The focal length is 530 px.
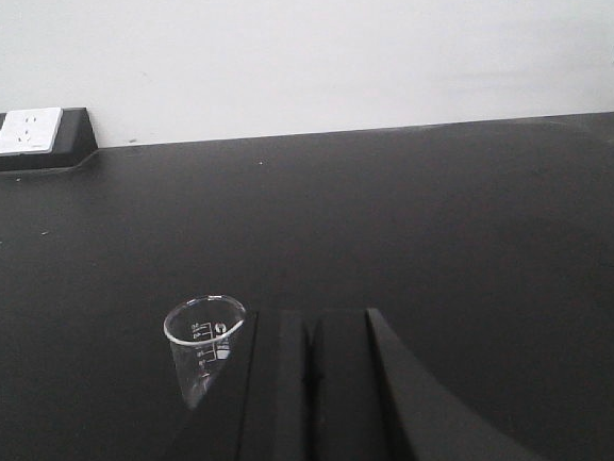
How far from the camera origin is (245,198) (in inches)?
24.34

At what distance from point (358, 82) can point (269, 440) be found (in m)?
0.769

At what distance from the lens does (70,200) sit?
0.662 meters

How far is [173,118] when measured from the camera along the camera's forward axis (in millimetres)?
832

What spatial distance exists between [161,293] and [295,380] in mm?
379

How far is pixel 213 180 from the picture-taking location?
680mm

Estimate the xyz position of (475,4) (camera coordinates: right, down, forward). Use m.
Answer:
(0.238, -0.320, 0.738)

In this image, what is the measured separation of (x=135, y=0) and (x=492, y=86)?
540mm

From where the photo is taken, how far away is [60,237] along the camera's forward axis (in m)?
0.566

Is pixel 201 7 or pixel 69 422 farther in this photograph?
pixel 201 7

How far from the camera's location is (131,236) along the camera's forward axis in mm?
552

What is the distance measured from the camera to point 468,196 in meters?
0.567

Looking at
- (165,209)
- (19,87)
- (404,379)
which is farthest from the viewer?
(19,87)

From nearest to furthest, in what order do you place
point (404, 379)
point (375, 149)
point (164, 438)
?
point (404, 379)
point (164, 438)
point (375, 149)

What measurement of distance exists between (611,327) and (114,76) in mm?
730

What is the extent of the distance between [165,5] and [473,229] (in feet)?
1.787

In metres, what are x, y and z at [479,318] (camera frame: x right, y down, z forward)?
(0.124, 0.063, 0.384)

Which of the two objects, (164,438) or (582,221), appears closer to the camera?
(164,438)

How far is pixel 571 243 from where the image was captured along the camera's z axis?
463mm

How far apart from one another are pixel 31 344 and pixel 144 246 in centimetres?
15.1

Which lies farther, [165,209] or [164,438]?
[165,209]

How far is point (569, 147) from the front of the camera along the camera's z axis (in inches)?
26.07

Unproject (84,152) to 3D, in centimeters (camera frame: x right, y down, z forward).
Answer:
(-33.9, -11.9, 81.0)
